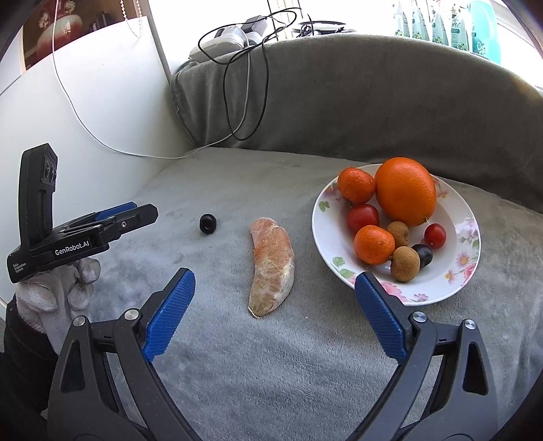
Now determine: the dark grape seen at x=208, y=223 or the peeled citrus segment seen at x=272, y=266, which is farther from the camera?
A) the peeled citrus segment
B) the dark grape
B
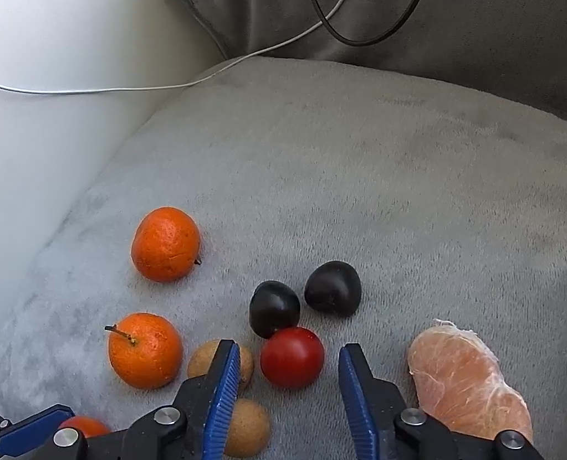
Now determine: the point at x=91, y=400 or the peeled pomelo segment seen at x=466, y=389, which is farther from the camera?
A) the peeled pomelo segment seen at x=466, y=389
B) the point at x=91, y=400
B
